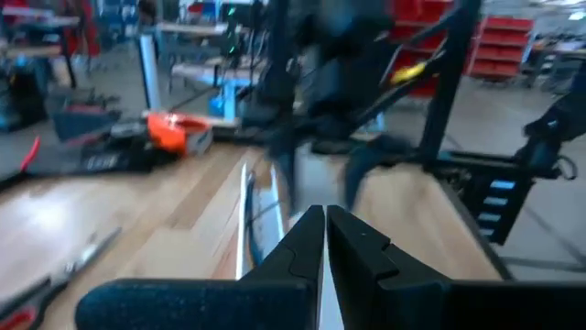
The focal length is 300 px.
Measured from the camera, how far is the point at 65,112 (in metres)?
2.657

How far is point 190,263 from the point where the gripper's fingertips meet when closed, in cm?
29.5

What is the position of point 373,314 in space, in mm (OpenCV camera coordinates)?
(16, 30, 60)

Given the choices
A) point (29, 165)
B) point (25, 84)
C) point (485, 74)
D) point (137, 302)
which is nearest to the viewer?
point (137, 302)

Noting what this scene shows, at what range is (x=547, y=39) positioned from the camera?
163.64 inches

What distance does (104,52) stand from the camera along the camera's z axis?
4512 mm

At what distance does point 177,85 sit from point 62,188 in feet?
13.320

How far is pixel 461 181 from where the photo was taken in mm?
667

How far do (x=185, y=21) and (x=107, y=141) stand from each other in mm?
3936

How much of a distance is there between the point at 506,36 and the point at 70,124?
5539 mm

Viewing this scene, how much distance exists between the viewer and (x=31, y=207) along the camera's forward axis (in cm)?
43.7

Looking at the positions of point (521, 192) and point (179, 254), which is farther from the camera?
point (521, 192)

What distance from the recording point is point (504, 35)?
13.882ft

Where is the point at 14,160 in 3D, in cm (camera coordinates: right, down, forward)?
(-247.0, -6.0, 258.4)

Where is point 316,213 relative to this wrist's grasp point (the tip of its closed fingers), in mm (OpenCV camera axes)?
(-3, -4, -13)

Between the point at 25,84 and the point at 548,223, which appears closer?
the point at 548,223

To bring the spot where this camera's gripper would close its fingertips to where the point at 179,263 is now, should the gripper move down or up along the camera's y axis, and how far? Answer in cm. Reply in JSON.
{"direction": "down", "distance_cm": 9.5}

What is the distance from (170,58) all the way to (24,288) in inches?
162.99

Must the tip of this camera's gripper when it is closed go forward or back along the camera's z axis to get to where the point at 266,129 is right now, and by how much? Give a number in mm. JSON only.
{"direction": "forward", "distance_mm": 175}

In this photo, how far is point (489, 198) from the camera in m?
0.671

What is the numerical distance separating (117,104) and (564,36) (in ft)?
19.802

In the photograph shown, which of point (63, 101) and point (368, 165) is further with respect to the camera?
point (63, 101)

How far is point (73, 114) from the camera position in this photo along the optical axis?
104.62 inches

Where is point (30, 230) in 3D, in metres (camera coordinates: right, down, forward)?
(-0.352, 0.084, 0.391)

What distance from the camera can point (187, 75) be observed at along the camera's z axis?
2476 millimetres

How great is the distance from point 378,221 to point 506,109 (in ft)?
16.129

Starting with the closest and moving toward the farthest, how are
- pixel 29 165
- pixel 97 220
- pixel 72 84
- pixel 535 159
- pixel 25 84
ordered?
pixel 97 220, pixel 29 165, pixel 535 159, pixel 25 84, pixel 72 84
